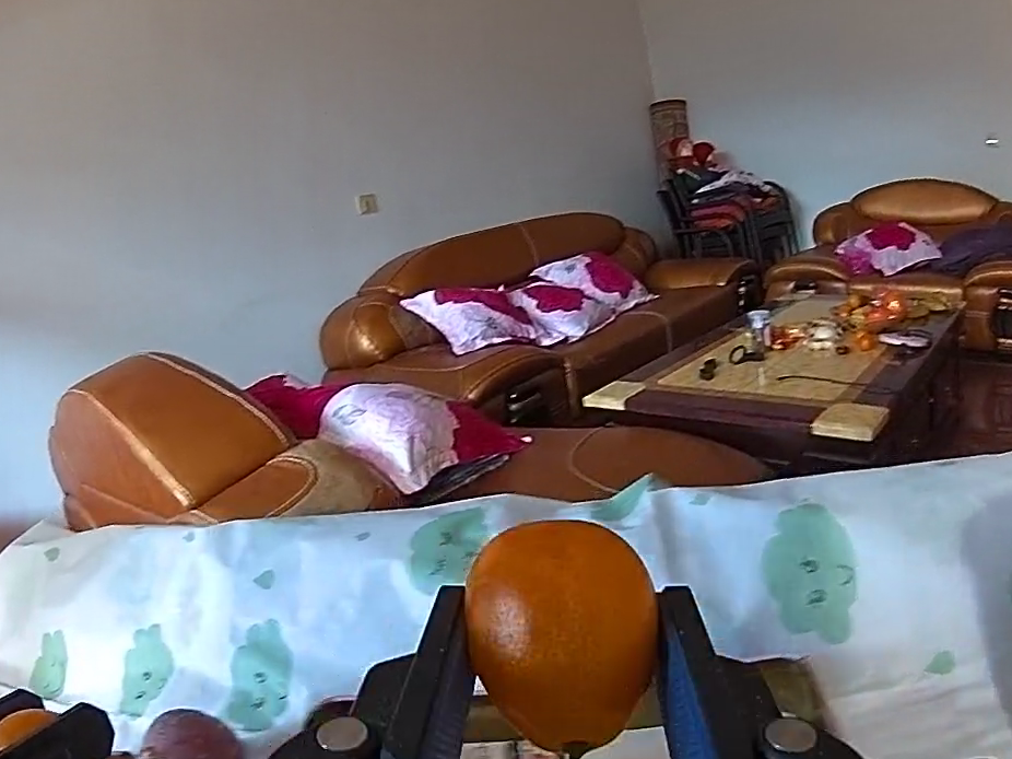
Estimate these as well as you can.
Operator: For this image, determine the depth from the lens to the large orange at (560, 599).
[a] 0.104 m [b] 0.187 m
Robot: a
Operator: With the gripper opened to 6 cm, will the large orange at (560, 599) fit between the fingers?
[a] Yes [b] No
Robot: a
